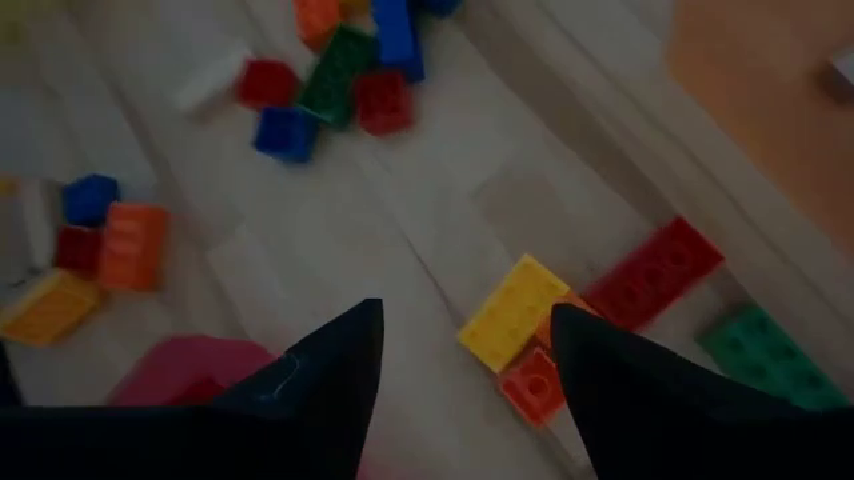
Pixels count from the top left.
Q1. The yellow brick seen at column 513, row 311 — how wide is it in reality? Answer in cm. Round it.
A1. 3 centimetres

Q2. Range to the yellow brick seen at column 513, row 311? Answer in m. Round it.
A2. 0.25 metres

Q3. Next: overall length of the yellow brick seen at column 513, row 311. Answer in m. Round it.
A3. 0.06 metres

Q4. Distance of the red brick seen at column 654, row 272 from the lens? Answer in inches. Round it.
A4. 9 inches

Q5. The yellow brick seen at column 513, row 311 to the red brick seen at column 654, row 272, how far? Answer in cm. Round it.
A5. 8 centimetres

